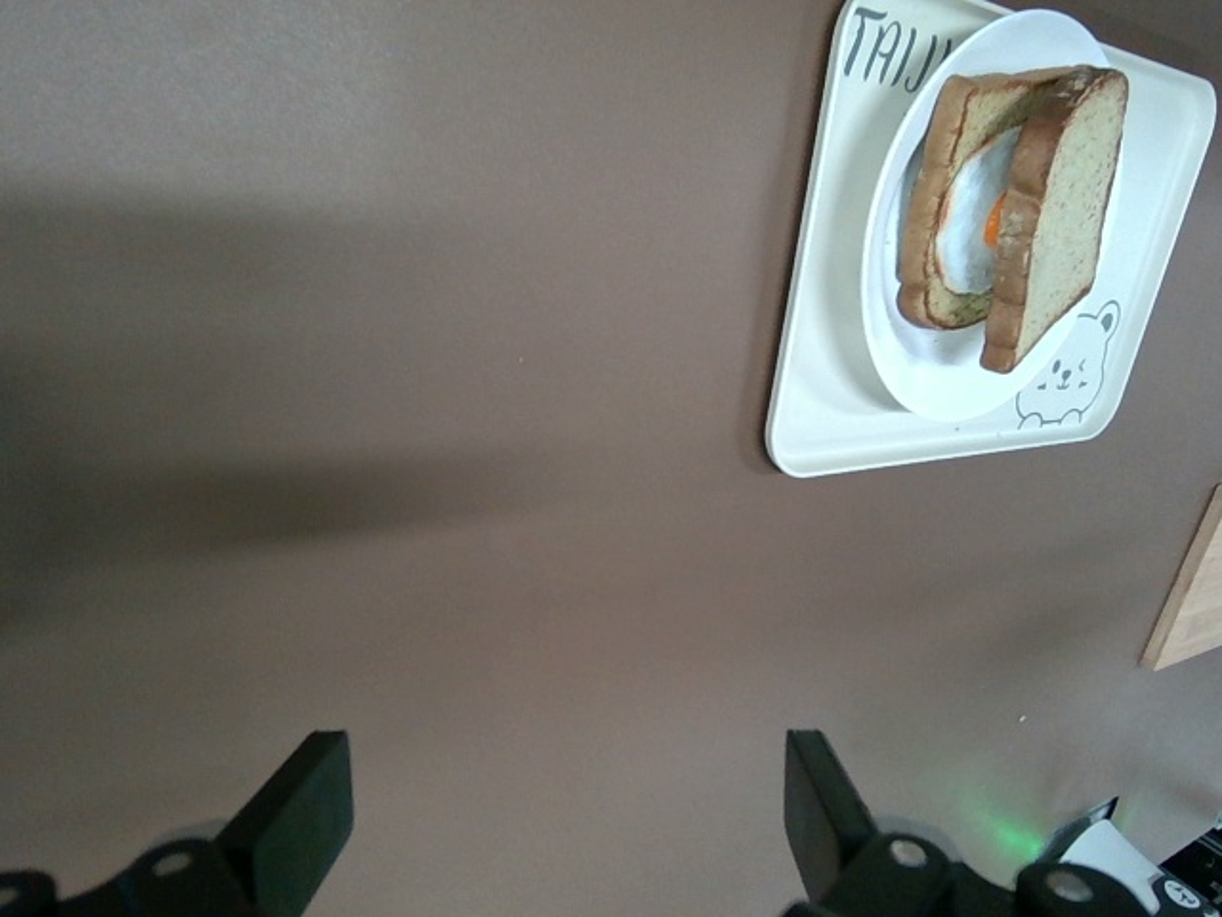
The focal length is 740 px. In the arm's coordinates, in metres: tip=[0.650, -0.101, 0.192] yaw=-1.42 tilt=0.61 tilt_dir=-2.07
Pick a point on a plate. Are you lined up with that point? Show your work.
Plate: pixel (934, 375)
Where the gripper would land if lowered vertically: (370, 444)
Error right in the image ≈ 0.340 m
Error up in the image ≈ -0.022 m (measured parallel to the ground, though from here the point appears above the landing spot)
Image right, in the arm's axes = (cos(yaw), sin(yaw)) = (cos(-1.42), sin(-1.42)) = (0.150, -0.989)
Image up, in the arm's axes = (-sin(yaw), cos(yaw)) = (0.989, 0.150)
Move = error right * image right + error up * image up = 0.340 * (0.150, -0.989) + (-0.022) * (0.989, 0.150) = (0.029, -0.340) m
Target = tip + move = (0.650, -0.101) + (0.029, -0.340) = (0.679, -0.441) m
Distance to move = sqrt(0.029^2 + (-0.340)^2) = 0.341 m
Lined up (within 0.02 m)? 0.341 >= 0.02, so no
